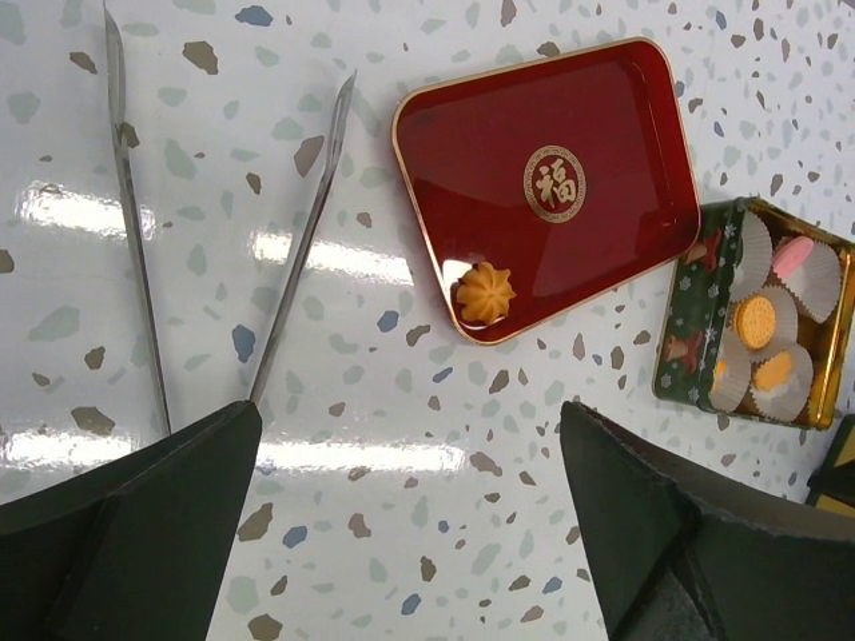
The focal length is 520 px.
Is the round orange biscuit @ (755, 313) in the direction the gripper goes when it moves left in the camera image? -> no
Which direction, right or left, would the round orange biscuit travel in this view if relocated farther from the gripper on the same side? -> right
